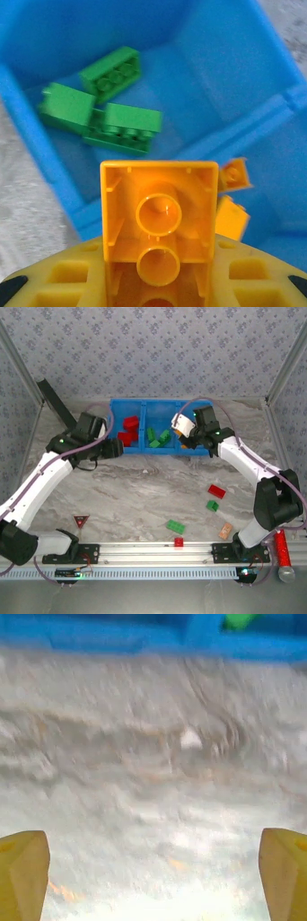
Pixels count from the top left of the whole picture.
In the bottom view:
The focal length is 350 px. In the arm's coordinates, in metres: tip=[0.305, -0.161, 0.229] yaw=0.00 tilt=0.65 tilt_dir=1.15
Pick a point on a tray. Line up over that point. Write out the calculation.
Tray: pixel (90, 636)
Spot straight below the gripper: (76, 793)
Gap right in the image: about 0.001 m
Gap up in the image: about 0.115 m
Image right, in the arm's axes = (cos(yaw), sin(yaw)) = (cos(0.00), sin(0.00)) = (1.000, 0.000)
Image up, in the arm's axes = (-sin(yaw), cos(yaw)) = (0.000, 1.000)
Move = gap right * image right + gap up * image up = 0.001 * (1.000, 0.000) + 0.115 * (0.000, 1.000) = (0.001, 0.115) m
New position = tip + move = (0.305, -0.161) + (0.001, 0.115) = (0.306, -0.046) m
Length of the move = sqrt(0.001^2 + 0.115^2) = 0.115 m
Lined up before the move (within 0.02 m)? 0.115 >= 0.02, so no
